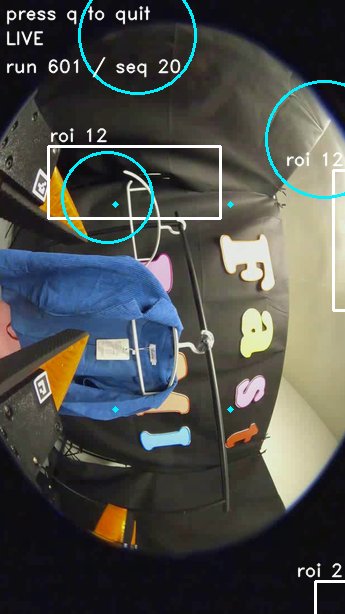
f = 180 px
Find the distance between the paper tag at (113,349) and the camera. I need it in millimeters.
383
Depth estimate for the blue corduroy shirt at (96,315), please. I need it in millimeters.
256
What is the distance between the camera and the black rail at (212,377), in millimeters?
360
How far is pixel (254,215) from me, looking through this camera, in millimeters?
721
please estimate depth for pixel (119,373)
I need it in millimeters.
394
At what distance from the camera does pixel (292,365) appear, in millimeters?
1418
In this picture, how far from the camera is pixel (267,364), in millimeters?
786
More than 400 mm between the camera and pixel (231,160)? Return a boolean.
True
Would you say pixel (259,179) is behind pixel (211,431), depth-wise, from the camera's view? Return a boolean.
False
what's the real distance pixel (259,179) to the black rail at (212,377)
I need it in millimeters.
881
